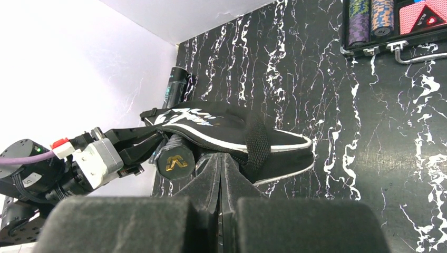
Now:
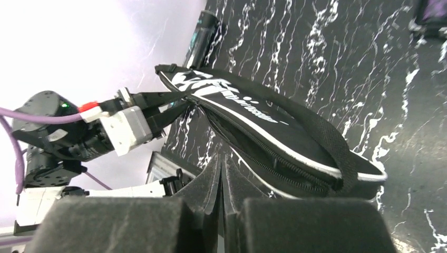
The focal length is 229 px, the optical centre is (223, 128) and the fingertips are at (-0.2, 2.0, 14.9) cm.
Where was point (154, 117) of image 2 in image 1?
[127, 150]
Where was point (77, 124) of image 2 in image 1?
[52, 167]
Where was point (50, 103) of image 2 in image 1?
[24, 149]
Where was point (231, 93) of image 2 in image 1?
[195, 116]
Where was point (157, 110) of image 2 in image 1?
[130, 145]
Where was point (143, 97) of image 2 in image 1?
[114, 133]
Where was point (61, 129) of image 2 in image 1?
[35, 173]
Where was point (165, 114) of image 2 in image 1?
[138, 147]
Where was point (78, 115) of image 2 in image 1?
[49, 153]
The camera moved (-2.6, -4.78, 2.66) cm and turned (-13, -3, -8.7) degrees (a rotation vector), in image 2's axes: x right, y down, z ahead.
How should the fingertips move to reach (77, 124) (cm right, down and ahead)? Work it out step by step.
In image 1: (52, 167)
Lens distortion: small
With the camera's turn undone = (52, 167) rotated by (13, 3, 8.7) degrees = (70, 90)
Shift in y = 90 - 124 = -34 px
Pixels from centre = 90 - 128 = -38 px
Depth = (focal length * move down - pixels from centre * move ahead) / shift = (229 * (-4.78) - (-38) * 2.66) / (-34) = (-1094.62 - (-101.08)) / (-34) = -993.54 / (-34) = 29.2 cm
Right of the camera ≈ -18.9 cm
Down from the camera ≈ -0.5 cm
From the fingertips = (right, down, depth) - fingertips = (-18.9, -0.5, 29.2) - (-0.2, 2.0, 14.9) = (-18.7, -2.5, 14.3) cm
If I closed now, would that point be between the fingertips? no
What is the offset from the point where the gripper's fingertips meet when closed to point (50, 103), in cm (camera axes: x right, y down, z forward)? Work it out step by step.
In image 1: (24, 149)
Lens distortion: small
With the camera's turn undone = (24, 149) rotated by (13, 3, 8.7) degrees = (44, 68)
Shift in y = 68 - 103 = -35 px
Pixels from centre = 68 - 128 = -60 px
Depth = (focal length * move down - pixels from centre * move ahead) / shift = (229 * (-4.78) - (-60) * 2.66) / (-35) = (-1094.62 - (-159.6)) / (-35) = -935.02 / (-35) = 26.7 cm
Right of the camera ≈ -20.6 cm
Down from the camera ≈ -3.0 cm
From the fingertips = (right, down, depth) - fingertips = (-20.6, -3.0, 26.7) - (-0.2, 2.0, 14.9) = (-20.4, -5.0, 11.8) cm
If I closed now, would that point be between the fingertips? no
